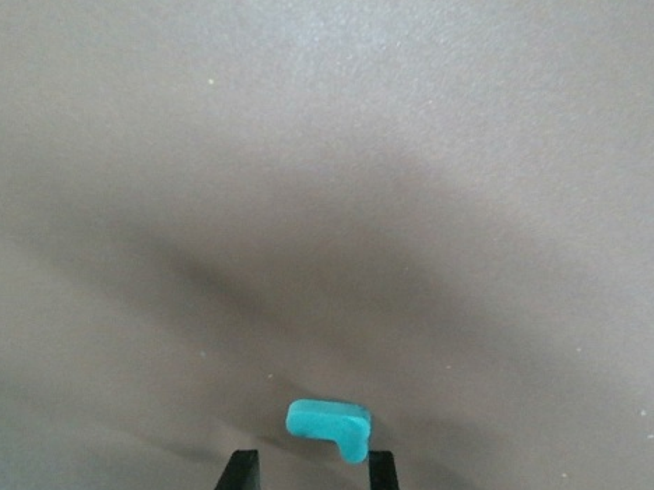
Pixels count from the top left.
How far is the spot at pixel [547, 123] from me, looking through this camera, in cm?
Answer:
14.8cm from the camera.
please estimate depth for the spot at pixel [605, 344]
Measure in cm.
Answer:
The depth is 16.1cm.
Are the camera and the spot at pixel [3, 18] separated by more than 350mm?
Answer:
no
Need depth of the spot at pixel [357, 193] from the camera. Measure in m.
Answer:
About 0.153m from the camera.
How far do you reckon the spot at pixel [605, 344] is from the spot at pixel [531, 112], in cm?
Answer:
7.4cm or so.
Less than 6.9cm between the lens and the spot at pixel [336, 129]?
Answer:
no
